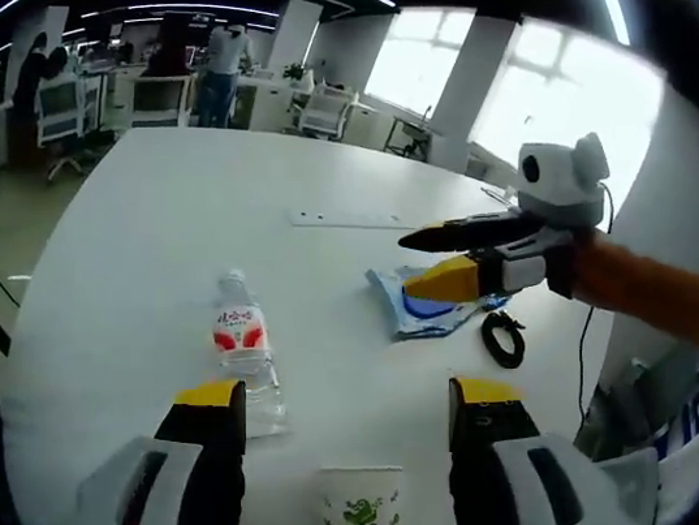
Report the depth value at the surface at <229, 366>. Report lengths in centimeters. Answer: approximately 19.6 centimeters
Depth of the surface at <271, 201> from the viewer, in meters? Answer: approximately 0.514 meters
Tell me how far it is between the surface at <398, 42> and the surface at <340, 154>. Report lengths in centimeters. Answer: approximately 395.9 centimeters
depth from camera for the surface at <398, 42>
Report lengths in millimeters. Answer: approximately 3249 millimeters
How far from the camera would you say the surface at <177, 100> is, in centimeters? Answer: approximately 139.9 centimeters
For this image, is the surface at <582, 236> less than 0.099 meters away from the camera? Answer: no
